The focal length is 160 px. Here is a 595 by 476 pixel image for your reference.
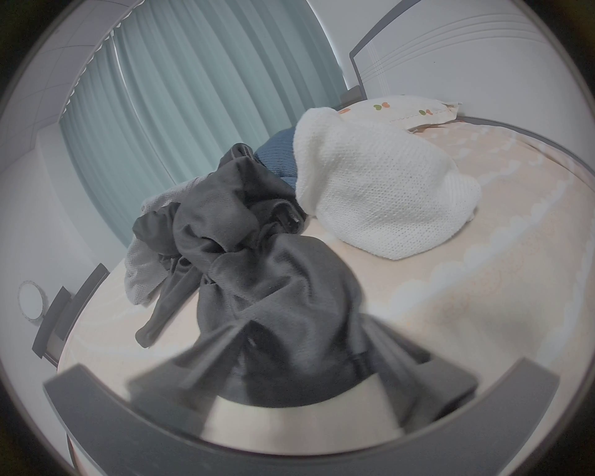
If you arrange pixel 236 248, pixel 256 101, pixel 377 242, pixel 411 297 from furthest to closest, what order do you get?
pixel 256 101, pixel 236 248, pixel 377 242, pixel 411 297

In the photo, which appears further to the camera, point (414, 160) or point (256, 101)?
point (256, 101)

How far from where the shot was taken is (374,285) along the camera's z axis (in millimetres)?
89

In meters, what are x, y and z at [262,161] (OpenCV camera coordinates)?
(-0.044, -0.098, 0.190)

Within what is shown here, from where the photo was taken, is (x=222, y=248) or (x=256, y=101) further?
(x=256, y=101)

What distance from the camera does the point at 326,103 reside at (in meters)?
1.013

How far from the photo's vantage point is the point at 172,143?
1043 millimetres

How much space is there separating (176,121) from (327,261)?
1656 mm

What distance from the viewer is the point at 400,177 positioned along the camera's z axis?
3.39 inches

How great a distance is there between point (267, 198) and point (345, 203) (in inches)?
3.14

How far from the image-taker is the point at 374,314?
76 millimetres

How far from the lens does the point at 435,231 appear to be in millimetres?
84

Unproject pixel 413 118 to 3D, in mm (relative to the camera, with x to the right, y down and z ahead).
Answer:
(300, -309, 293)

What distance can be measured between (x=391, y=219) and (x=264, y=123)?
1324mm

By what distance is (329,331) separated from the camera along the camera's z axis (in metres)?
0.070

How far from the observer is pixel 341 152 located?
9.3 centimetres

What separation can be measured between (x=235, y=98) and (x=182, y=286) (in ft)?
4.538

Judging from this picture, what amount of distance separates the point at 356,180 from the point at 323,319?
0.283ft

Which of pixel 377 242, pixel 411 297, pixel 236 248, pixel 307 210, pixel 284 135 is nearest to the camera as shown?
pixel 411 297

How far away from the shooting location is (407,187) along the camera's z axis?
8.6 centimetres

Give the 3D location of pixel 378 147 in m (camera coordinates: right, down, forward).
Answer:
(0.053, -0.059, 0.088)

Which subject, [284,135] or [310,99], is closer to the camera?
[284,135]

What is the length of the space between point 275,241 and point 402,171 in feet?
0.349
